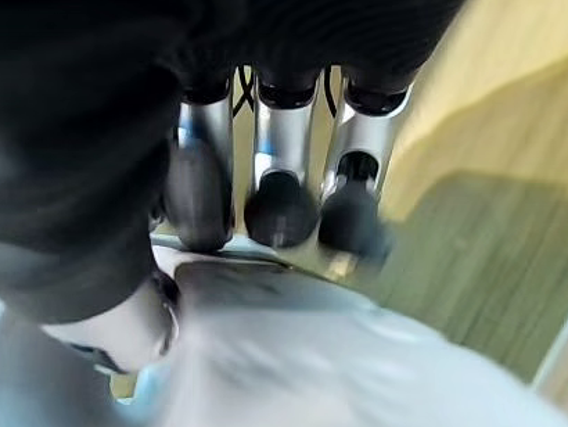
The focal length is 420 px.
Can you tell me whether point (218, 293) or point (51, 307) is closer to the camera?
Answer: Point (51, 307)
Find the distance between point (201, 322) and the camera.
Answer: 106 mm
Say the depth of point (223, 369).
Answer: 99 mm
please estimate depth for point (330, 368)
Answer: 105 mm
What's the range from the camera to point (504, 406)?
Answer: 103 mm
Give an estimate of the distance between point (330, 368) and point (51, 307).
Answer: 67 mm
